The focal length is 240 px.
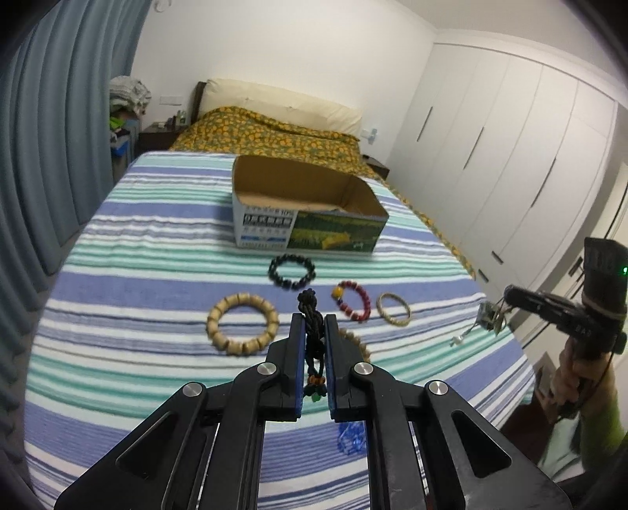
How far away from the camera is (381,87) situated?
7.174 feet

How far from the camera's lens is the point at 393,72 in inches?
81.75

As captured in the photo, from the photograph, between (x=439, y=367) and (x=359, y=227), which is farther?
(x=359, y=227)

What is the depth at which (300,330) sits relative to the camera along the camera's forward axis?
0.338 feet

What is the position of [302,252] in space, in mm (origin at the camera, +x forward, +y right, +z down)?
(418, -17, -12)

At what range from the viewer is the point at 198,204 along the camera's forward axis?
43.4 cm

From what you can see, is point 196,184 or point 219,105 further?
point 219,105

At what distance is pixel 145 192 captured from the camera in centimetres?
41.9

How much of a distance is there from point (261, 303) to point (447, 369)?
29.6cm

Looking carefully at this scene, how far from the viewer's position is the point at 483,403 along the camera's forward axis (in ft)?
0.854

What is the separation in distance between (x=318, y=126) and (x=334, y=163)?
1.813 feet

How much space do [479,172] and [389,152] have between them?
139.5 cm

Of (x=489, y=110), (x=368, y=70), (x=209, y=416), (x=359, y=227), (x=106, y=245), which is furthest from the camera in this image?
(x=368, y=70)

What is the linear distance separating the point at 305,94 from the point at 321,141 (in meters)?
0.566

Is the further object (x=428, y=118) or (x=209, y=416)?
(x=428, y=118)

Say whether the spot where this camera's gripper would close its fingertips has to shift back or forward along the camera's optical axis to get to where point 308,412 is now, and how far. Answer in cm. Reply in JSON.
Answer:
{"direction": "forward", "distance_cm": 8.6}

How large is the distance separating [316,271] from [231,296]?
15.2 cm

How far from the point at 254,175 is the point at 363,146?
2592 mm

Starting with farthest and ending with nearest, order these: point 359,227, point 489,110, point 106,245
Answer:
point 489,110 → point 359,227 → point 106,245

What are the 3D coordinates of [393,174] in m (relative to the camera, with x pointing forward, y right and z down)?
(2.802, 1.025, -1.076)

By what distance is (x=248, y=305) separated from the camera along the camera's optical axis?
302 millimetres

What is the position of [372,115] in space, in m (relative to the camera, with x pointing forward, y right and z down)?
(2.425, 0.717, -1.691)

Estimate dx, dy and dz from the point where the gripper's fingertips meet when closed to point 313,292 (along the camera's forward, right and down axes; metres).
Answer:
(0.003, 0.001, -0.016)

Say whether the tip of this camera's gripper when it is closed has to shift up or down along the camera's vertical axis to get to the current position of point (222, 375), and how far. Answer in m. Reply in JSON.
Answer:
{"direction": "down", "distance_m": 0.086}

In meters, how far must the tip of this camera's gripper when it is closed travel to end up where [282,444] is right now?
0.154

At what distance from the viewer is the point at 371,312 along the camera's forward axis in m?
0.357

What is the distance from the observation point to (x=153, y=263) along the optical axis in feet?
0.974
